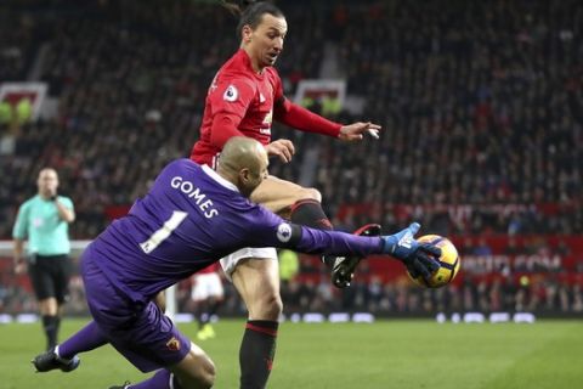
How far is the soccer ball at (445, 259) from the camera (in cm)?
1243.7
